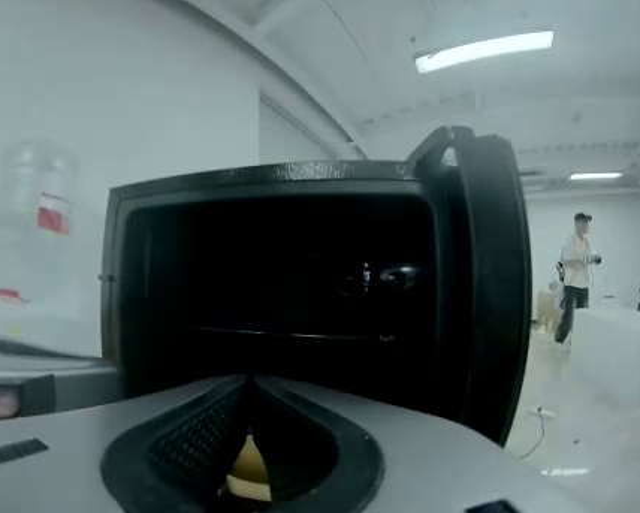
Input: Depth of point <115, 172> from the viewer?
A. 1.24 m B. 0.63 m
Output: B
Input: Find the distance between point <395, 189> and point <395, 148>.
A. 8.76 m B. 2.37 m C. 3.66 m D. 5.67 m
Output: C
Input: Can you tell how far point <395, 189> is from the camera?
A. 0.10 m B. 0.41 m C. 0.20 m
Output: C
Input: what is distance of point <401, 148> to the camera
A. 3.31 m B. 5.78 m
Output: A
Input: Depth-wise, which is further back, point <265, 160> or point <395, 148>?
A. point <265, 160> B. point <395, 148>
Output: B
